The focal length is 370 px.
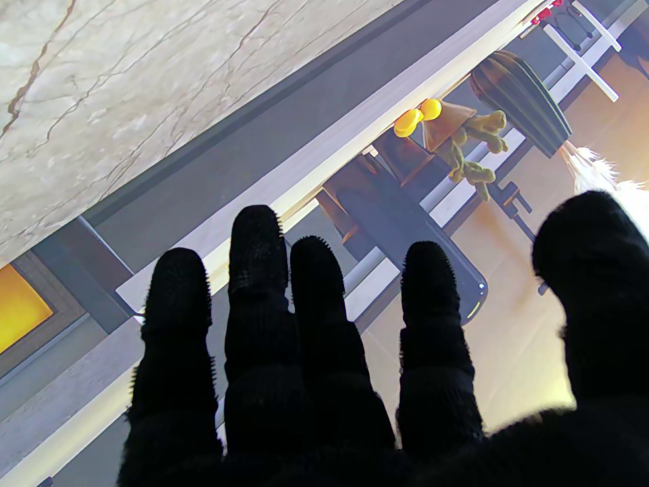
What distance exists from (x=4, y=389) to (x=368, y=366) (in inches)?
13.92

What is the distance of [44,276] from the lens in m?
0.375

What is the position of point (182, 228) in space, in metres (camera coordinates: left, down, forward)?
(0.158, -0.016, 0.416)

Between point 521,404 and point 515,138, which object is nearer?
point 521,404

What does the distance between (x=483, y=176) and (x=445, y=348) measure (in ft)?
1.548

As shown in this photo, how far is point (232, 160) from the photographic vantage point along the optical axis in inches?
17.67

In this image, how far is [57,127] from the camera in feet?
0.798

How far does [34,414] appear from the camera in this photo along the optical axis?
342 mm

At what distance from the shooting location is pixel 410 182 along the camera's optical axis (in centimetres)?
49.6

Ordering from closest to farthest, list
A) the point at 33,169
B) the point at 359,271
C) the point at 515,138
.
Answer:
1. the point at 33,169
2. the point at 359,271
3. the point at 515,138

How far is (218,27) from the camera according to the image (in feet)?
0.901

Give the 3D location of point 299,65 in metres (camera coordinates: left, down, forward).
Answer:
(0.032, -0.233, 0.483)

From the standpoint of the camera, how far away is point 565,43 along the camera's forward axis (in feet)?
2.134

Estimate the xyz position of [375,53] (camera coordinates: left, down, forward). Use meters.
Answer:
(-0.076, -0.278, 0.539)

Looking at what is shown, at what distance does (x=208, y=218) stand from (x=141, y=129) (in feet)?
0.400

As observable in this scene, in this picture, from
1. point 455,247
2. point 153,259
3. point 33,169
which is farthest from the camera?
point 455,247

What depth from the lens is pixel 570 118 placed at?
0.612 metres

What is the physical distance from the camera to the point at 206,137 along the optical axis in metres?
0.447

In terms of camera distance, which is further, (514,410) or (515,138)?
(515,138)

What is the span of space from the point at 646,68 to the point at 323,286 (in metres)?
0.935

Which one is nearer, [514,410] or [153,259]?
[153,259]

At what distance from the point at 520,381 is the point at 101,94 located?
21.20 inches

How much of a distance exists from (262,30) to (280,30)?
0.111ft
